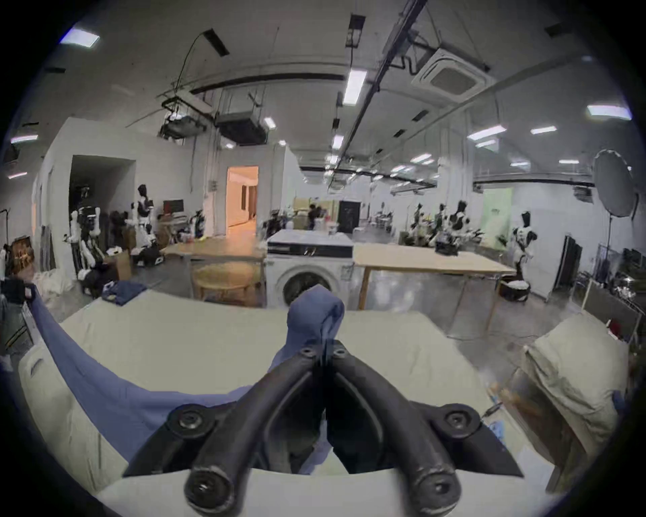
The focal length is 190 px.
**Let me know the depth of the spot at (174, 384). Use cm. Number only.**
38

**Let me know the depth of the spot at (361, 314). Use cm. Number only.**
92

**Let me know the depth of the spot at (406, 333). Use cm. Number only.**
76

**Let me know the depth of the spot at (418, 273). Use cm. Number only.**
353

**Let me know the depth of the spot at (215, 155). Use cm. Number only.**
506

